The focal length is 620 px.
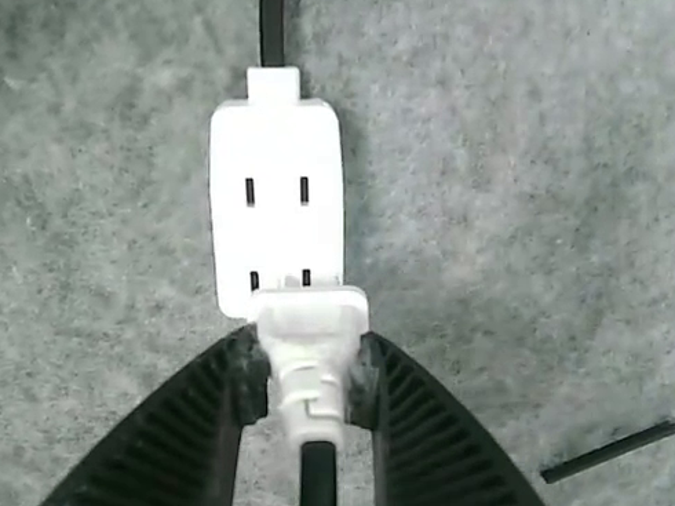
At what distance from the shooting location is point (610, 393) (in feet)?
0.616

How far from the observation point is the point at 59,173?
15.2cm

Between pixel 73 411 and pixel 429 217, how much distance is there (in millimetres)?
113

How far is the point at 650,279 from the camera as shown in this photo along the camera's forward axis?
17.5 centimetres

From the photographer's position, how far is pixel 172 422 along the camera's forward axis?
98 millimetres

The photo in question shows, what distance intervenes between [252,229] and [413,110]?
0.050 meters

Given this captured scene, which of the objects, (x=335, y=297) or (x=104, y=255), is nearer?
(x=335, y=297)

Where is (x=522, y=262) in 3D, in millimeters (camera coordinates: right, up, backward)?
(51, -3, -169)

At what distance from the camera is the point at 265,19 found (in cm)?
13.5

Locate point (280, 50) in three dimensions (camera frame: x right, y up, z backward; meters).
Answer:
(-0.013, 0.045, -0.138)

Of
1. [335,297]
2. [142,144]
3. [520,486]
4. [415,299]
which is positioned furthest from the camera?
[415,299]

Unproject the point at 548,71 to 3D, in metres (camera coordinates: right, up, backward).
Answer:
(0.052, 0.044, -0.151)

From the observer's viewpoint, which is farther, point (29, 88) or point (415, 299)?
point (415, 299)

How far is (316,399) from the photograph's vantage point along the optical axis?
0.377ft

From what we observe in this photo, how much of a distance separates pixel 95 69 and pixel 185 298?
0.061m

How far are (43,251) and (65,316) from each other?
0.019 m

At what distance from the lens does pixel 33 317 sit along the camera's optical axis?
16.5cm

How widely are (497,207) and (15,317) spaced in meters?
0.130

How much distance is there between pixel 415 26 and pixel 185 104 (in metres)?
0.057

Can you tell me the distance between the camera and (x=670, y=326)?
18.1cm

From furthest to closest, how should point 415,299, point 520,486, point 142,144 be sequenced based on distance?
point 415,299
point 142,144
point 520,486

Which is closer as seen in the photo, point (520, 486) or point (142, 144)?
point (520, 486)

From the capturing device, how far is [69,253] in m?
0.159
